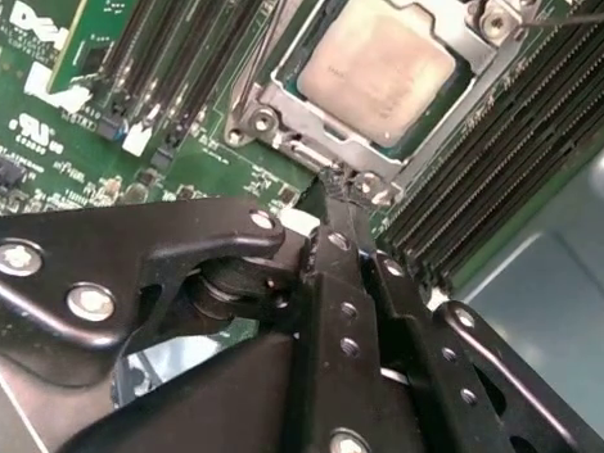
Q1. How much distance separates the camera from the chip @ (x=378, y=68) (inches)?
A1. About 6.7 inches from the camera.

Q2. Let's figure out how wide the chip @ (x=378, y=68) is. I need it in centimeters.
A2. I'd estimate 4.3 centimeters.

